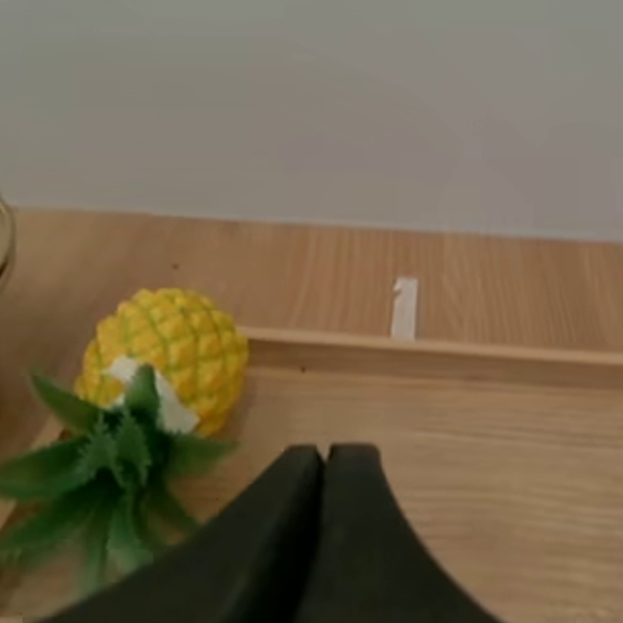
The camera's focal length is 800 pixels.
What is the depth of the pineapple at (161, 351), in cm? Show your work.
Actual size ≈ 5.6 cm
Edges: (95, 331), (244, 377)
Apparent size = √((244 − 95)² + (377 − 331)²) = 156 px
Depth = focal length × actual size ÷ apparent size = 800 × 5.6 ÷ 156 = 28.7 cm
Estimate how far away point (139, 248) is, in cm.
46.1
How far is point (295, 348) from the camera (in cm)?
35.2
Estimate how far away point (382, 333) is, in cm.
39.9
